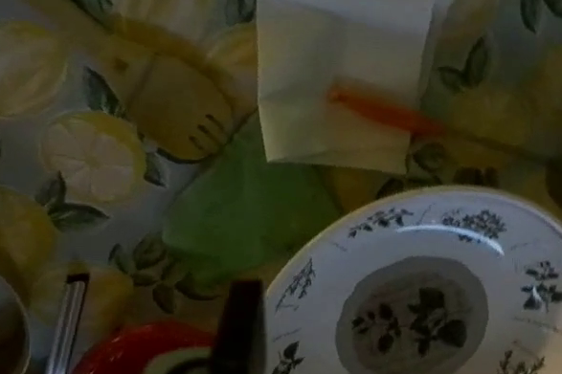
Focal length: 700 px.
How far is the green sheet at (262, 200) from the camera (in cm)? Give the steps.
Real size ≈ 11.2 cm
Endpoints: (207, 259), (297, 164)
Size in pixels = √((297 - 207)² + (259 - 164)²) = 131 px
Distance = focal length · real size / size in pixels = 700 · 11.2 / 131 = 59.8 cm
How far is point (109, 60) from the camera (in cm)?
51.5
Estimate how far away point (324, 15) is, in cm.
53.2
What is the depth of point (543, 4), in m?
0.57
